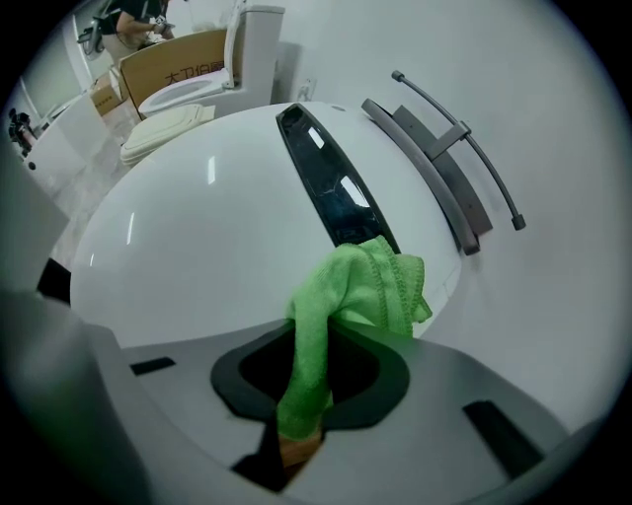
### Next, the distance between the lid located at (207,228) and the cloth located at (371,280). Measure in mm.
148 mm

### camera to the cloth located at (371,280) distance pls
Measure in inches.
4.1 in

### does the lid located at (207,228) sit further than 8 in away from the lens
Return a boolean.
false

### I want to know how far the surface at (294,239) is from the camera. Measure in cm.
12.9 cm

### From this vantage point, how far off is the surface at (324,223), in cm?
13.5 cm

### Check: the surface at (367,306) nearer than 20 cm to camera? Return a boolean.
true

